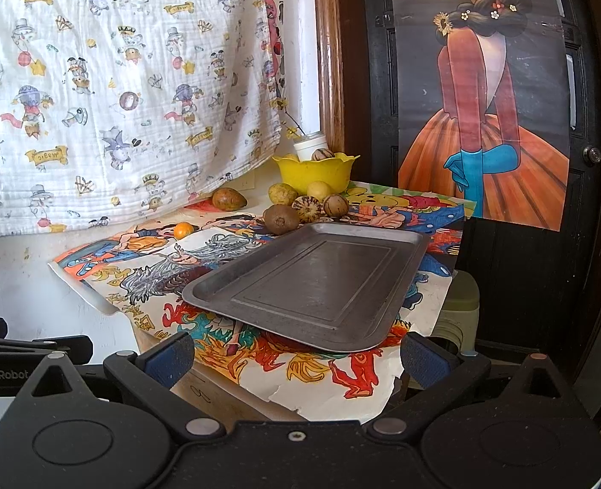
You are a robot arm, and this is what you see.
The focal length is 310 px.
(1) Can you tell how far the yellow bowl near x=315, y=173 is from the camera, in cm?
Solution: 72.6 centimetres
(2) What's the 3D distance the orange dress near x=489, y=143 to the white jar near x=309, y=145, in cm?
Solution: 59.3 centimetres
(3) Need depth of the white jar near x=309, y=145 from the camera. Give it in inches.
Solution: 29.2 inches
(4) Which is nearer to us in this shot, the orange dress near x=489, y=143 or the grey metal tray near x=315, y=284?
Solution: the grey metal tray
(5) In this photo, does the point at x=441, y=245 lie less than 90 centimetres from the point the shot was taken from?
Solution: yes
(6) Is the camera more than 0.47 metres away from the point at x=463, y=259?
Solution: yes
